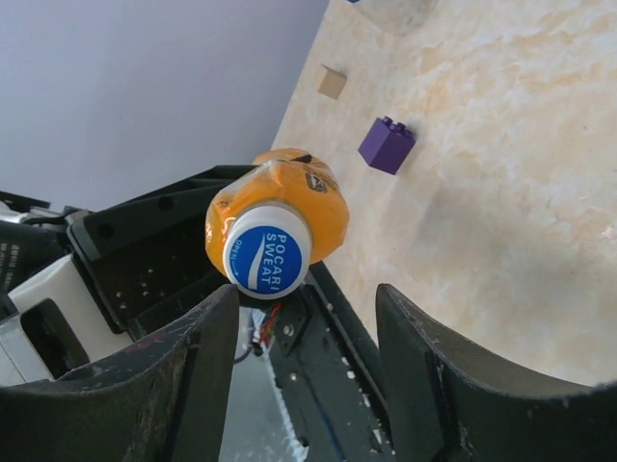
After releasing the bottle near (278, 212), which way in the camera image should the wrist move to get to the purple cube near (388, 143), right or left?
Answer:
Right
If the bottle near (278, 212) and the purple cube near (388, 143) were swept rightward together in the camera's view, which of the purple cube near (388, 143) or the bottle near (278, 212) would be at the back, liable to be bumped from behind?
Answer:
The bottle
